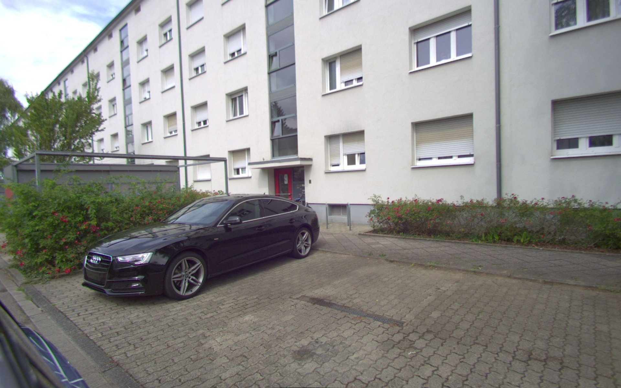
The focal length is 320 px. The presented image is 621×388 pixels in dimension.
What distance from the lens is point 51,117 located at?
1785 centimetres

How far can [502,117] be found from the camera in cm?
825

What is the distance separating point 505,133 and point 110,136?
1120 inches

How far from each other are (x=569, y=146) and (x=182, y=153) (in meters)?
17.8

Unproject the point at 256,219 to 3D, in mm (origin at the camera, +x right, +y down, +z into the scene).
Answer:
(-891, 462, 5800)

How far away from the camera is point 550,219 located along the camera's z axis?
7.09 metres

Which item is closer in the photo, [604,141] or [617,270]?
[617,270]

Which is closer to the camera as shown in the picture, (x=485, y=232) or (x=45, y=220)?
(x=45, y=220)

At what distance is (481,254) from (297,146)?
26.2ft

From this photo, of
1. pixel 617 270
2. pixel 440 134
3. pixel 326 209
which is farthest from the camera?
pixel 326 209

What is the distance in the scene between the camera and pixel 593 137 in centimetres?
731

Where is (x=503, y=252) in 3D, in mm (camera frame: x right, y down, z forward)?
(4002, 1177, 6528)

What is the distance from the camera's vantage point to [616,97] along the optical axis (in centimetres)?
708

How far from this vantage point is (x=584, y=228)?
6.90 m

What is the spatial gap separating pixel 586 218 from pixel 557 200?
1.26 meters

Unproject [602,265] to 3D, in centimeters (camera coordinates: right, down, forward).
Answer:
(481, 114, 522)

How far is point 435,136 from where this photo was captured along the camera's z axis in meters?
9.65

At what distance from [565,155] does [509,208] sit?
6.01 ft

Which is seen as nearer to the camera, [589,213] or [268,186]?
[589,213]

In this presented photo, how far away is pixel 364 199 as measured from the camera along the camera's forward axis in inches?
434

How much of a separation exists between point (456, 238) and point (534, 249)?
161 centimetres

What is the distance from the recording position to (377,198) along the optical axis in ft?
35.0

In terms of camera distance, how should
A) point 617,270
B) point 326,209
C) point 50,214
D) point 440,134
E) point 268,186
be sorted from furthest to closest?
point 268,186, point 326,209, point 440,134, point 50,214, point 617,270
